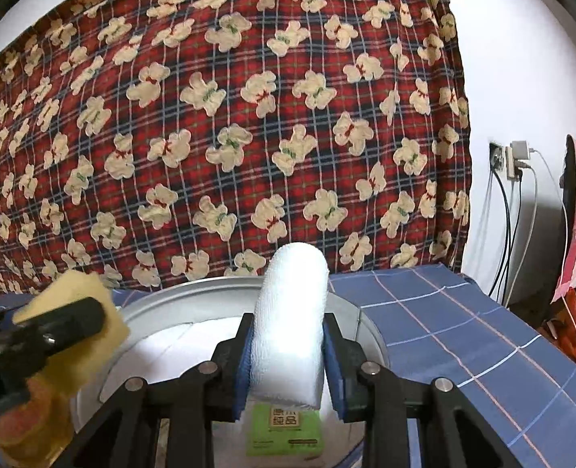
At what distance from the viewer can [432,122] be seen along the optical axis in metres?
0.409

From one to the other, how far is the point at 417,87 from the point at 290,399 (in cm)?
54.1

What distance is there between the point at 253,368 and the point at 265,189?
0.339 m

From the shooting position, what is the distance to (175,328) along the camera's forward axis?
27.6 cm

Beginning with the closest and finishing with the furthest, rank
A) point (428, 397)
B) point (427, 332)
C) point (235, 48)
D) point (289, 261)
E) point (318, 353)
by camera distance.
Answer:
point (428, 397) < point (318, 353) < point (289, 261) < point (427, 332) < point (235, 48)

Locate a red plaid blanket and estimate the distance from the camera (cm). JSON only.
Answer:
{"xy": [223, 120], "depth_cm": 35.1}

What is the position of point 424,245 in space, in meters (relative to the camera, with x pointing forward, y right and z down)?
(0.470, 0.290, 0.019)

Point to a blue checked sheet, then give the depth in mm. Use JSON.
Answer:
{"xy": [465, 330], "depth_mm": 252}

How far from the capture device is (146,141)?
1.083 ft

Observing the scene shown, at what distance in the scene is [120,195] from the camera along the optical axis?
1.124 feet

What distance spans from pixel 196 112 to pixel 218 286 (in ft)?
0.880

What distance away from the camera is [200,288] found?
0.294 meters

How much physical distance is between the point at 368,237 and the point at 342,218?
0.065 m

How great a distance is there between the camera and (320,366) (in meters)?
0.091

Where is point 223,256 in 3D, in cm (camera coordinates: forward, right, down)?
(41.9, -11.2, 3.8)

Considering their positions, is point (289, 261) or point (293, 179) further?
point (293, 179)

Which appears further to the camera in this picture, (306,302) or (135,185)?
(135,185)

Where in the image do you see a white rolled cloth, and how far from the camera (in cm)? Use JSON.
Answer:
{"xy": [292, 326], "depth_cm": 9.5}

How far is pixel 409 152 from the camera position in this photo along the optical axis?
1.366ft

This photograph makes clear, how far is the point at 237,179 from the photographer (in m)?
0.388

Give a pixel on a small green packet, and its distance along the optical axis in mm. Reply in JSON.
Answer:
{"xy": [284, 433], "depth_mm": 124}
